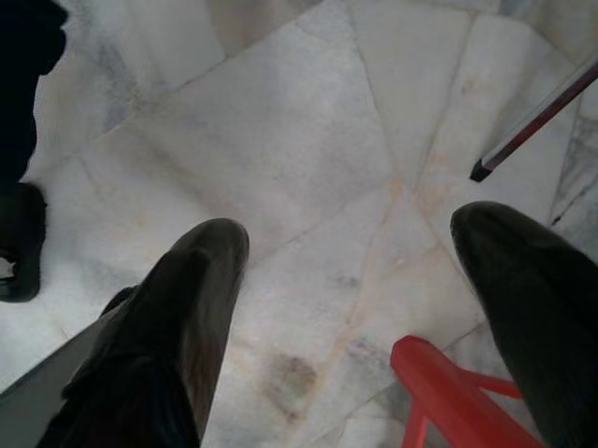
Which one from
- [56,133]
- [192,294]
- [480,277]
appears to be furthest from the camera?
[56,133]

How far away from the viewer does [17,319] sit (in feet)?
1.902

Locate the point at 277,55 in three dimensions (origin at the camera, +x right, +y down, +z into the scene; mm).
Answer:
(-36, -260, 591)

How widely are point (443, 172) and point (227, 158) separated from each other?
361 millimetres

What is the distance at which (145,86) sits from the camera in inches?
22.47

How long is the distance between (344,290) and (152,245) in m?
0.320

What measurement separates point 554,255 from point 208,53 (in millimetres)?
602

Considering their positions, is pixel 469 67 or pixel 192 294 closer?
pixel 192 294

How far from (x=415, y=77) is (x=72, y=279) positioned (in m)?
0.637

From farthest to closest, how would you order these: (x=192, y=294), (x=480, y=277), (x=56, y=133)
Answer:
(x=56, y=133) → (x=480, y=277) → (x=192, y=294)

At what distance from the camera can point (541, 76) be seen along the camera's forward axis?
641mm

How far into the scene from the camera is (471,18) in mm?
621

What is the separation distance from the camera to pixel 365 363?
649 millimetres

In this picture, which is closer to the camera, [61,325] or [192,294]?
[192,294]

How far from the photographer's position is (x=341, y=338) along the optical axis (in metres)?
0.641

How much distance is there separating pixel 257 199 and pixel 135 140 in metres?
0.208

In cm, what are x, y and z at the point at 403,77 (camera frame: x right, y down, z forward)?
(17.0, -23.6, 61.8)

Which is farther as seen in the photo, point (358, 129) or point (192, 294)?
point (358, 129)

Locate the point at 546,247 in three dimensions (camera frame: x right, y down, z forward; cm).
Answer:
(4.7, 0.5, 7.2)

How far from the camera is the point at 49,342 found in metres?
0.589

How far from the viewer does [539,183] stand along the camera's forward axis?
657 mm

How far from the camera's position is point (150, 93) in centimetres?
57.3

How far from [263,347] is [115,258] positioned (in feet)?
0.913
